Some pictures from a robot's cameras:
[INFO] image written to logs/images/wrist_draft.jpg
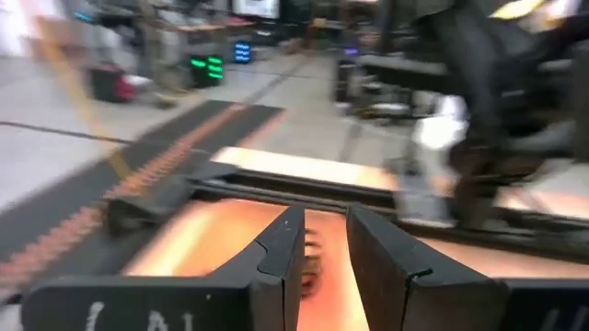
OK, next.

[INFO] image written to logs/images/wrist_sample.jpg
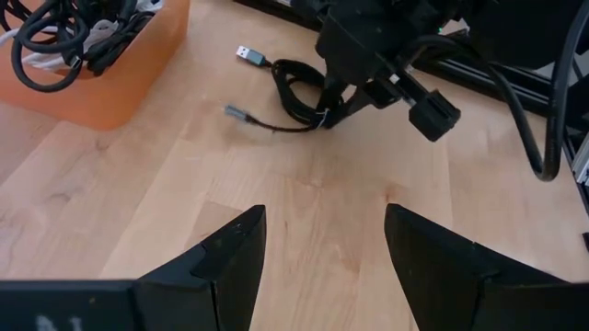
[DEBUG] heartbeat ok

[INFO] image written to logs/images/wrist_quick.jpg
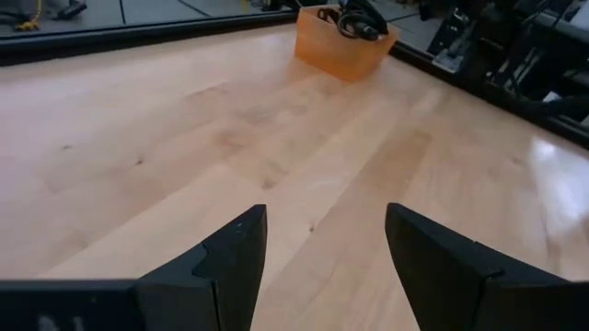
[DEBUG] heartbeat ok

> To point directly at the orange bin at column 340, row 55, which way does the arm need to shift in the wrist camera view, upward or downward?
up
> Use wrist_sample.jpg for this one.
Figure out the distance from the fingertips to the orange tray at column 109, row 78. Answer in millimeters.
about 195 mm
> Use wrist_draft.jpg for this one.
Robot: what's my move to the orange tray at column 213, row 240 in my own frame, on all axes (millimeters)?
left by 89 mm, then down by 103 mm, then forward by 142 mm
